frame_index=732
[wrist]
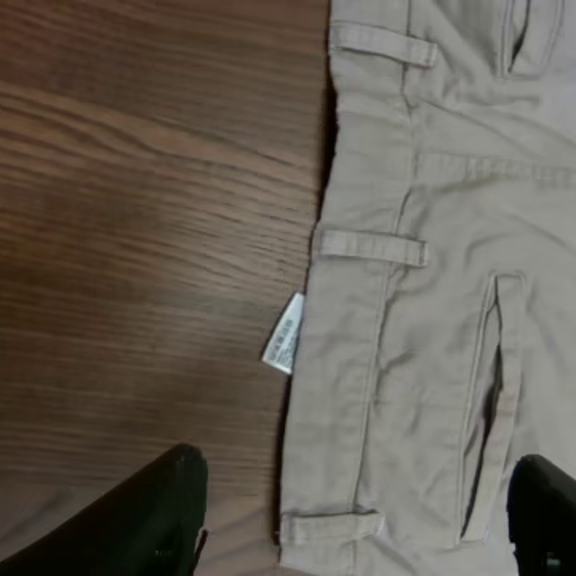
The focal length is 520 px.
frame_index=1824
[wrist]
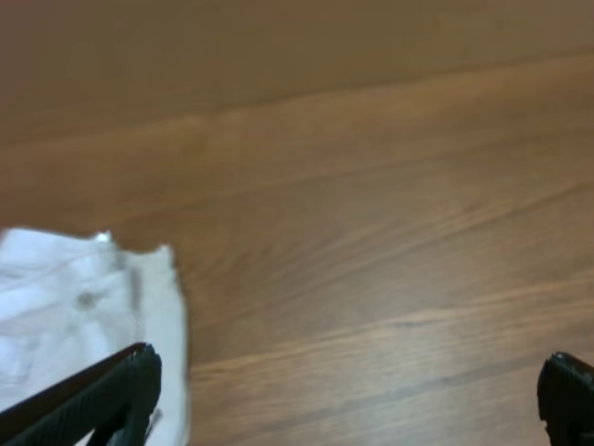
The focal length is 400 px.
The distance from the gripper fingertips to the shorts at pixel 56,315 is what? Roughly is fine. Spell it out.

forty-one centimetres

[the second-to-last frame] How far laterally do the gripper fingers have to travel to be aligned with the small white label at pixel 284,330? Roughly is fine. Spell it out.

left by four centimetres

